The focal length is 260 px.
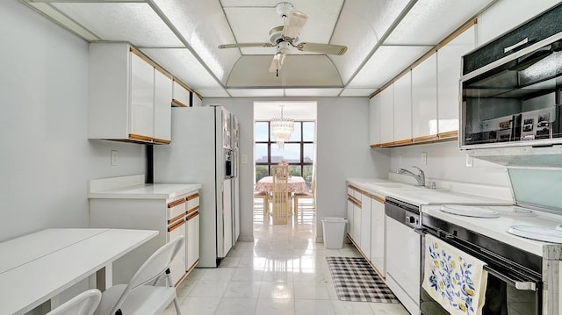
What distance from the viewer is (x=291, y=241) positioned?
3.81 metres

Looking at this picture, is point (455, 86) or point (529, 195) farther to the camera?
point (455, 86)

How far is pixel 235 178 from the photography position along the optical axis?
351 centimetres

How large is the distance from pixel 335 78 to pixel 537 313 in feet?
9.73

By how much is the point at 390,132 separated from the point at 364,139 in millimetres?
785

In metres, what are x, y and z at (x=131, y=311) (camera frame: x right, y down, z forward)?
(-0.72, 0.74, 1.24)

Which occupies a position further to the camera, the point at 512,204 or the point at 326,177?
the point at 326,177

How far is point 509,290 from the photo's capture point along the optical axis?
1.03 m

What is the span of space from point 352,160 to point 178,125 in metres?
2.43

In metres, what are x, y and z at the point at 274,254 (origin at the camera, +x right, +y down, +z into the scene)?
(-0.08, 1.24, 3.28)

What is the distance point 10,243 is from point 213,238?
172cm

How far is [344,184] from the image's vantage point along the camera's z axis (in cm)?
381

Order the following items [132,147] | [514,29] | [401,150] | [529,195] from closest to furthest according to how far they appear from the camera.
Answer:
[514,29] < [529,195] < [132,147] < [401,150]

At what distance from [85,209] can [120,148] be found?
2.13 ft

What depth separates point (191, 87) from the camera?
3.36 m

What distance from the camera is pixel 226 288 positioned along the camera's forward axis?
2.44 metres

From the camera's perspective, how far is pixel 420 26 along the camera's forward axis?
1.87m

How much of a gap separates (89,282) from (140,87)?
1561mm

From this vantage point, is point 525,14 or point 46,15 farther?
point 46,15

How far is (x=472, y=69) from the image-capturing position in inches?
58.3

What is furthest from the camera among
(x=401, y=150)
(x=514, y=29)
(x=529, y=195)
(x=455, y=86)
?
(x=401, y=150)

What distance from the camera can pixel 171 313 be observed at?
2.04 metres

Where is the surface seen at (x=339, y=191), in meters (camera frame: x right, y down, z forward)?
(0.86, 0.51, 3.81)
